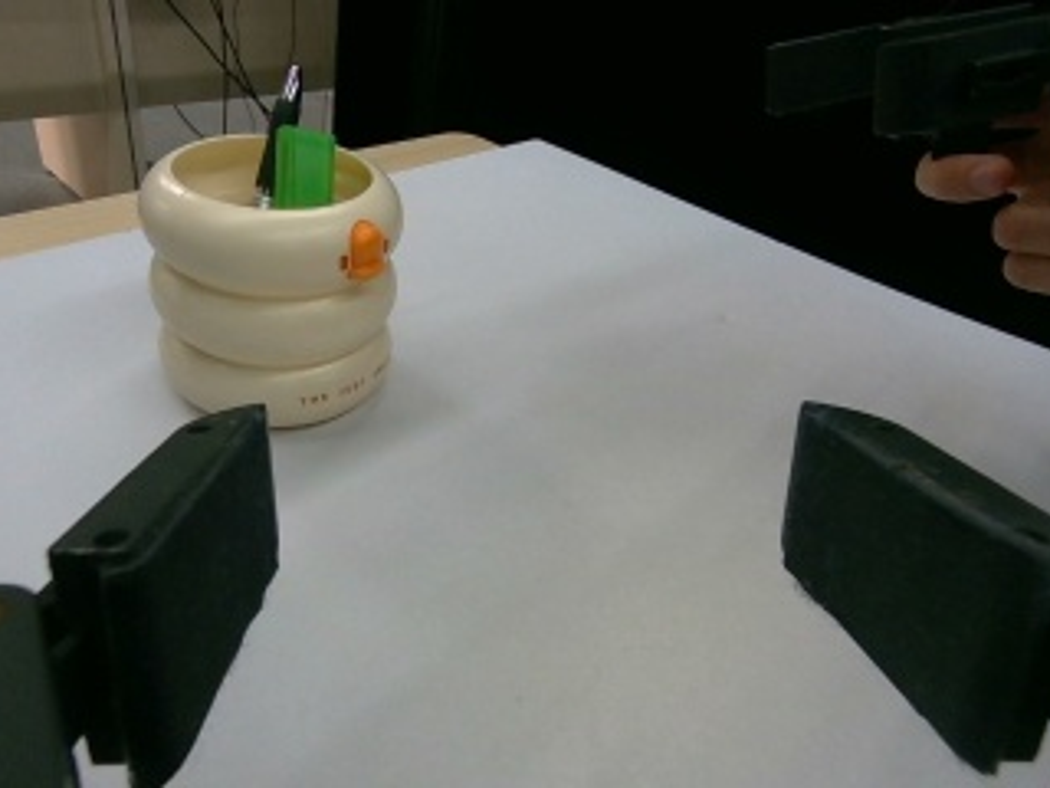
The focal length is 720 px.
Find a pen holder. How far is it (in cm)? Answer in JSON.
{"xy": [273, 287], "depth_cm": 26.2}
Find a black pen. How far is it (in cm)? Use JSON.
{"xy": [283, 116], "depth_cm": 30.1}
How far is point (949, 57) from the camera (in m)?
0.181
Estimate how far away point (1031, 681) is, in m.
0.069
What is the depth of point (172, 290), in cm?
27.6
